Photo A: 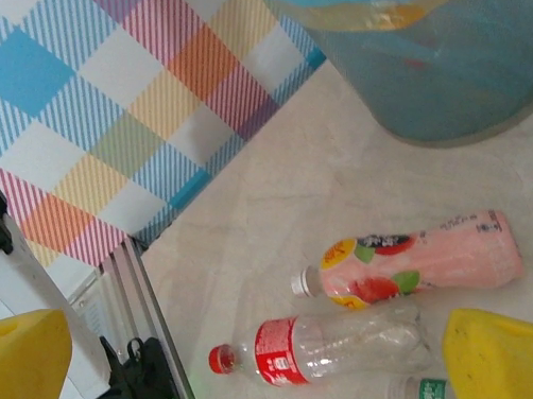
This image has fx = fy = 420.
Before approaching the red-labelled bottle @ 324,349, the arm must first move 66 mm right and 240 mm down.
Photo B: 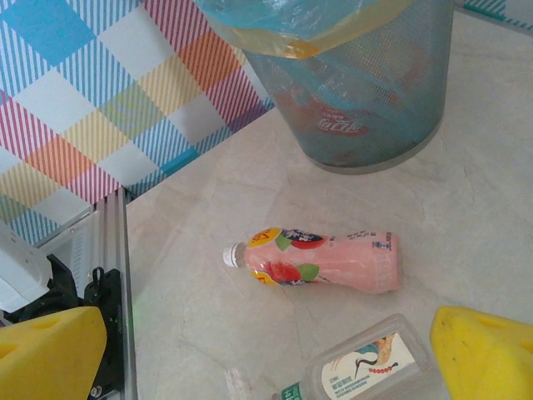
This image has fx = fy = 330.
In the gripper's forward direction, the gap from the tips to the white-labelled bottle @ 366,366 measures 114 mm.
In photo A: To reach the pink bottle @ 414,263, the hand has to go right.
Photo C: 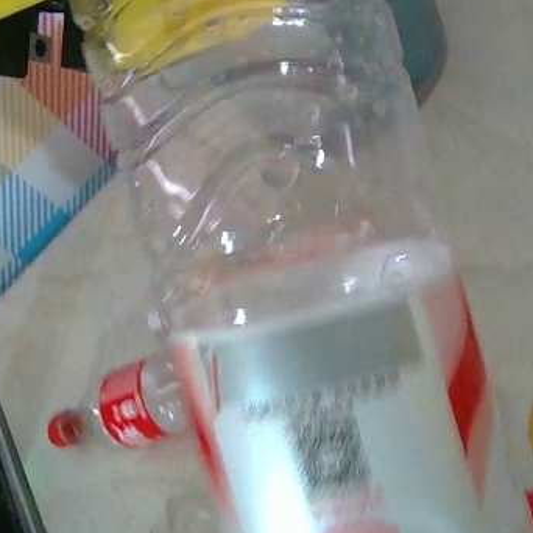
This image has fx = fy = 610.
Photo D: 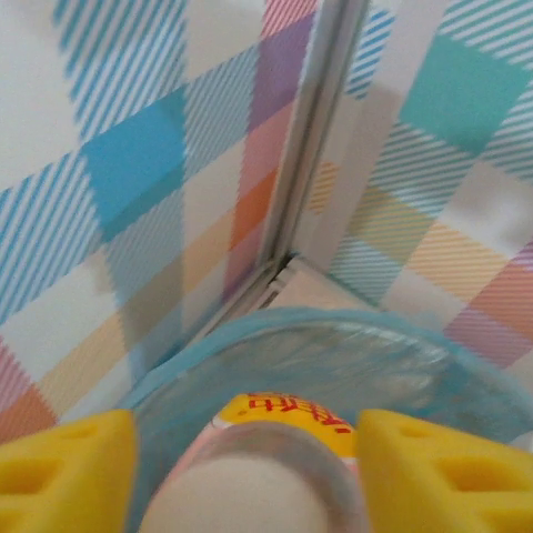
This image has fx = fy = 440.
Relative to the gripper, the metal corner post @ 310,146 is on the right.
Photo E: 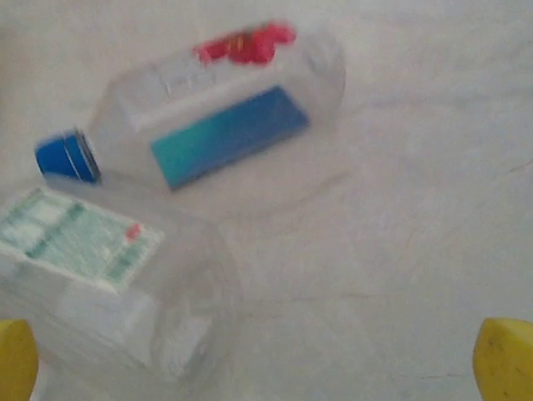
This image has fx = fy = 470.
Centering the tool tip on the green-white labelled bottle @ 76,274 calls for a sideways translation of 57 mm left.
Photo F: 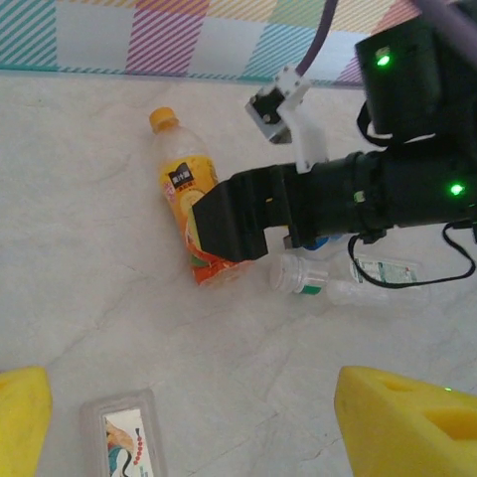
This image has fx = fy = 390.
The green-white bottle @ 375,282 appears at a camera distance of 363 mm.
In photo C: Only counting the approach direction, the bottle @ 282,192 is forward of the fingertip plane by 39 mm.
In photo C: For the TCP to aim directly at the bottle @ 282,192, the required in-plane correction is 9 mm right and 16 mm up.
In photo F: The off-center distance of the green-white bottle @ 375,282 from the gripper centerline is 173 mm right.
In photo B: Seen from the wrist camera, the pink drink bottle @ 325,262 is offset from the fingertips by 63 mm right.
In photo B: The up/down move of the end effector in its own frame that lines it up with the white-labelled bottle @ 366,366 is 169 mm down.
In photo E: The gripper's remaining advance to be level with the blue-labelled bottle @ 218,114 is 154 mm.
